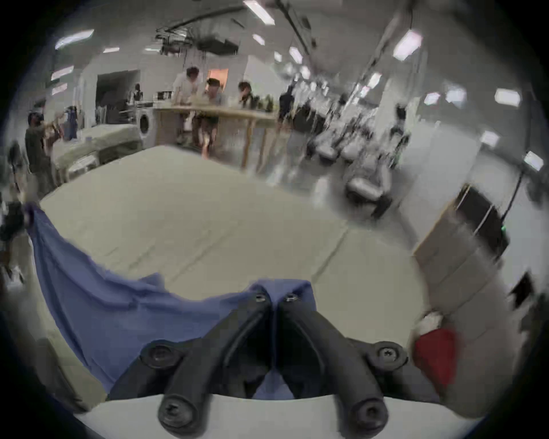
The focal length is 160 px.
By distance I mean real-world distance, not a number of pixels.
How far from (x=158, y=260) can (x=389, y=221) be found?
2.71 metres

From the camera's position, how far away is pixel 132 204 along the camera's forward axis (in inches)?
19.48

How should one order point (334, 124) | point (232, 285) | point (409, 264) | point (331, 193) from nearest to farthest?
1. point (232, 285)
2. point (409, 264)
3. point (331, 193)
4. point (334, 124)

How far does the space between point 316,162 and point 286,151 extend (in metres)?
0.82

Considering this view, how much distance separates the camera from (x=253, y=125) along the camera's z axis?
5.018ft

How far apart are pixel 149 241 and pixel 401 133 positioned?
2.40 meters

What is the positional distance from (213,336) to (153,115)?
2967 millimetres

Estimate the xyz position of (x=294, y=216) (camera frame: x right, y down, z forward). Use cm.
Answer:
(8.8, -1.5, 71.1)

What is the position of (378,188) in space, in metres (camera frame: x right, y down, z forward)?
(1.459, -0.434, 1.956)

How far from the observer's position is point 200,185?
727mm

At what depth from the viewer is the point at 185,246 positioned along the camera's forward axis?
43.2 centimetres

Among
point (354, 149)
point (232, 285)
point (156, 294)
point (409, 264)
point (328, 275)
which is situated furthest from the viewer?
point (354, 149)

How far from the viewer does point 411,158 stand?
223.0 cm

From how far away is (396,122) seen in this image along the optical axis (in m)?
1.43

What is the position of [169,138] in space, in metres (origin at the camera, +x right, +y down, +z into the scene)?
(-1.834, -1.416, 2.199)

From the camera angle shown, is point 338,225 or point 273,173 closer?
point 338,225

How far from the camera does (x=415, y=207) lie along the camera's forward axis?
2.02m

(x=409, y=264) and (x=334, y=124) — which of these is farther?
(x=334, y=124)

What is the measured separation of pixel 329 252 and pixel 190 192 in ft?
2.09

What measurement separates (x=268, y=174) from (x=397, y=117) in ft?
6.60

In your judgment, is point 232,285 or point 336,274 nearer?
point 232,285

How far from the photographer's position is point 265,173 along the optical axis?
232.0cm

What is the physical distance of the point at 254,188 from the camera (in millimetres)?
824
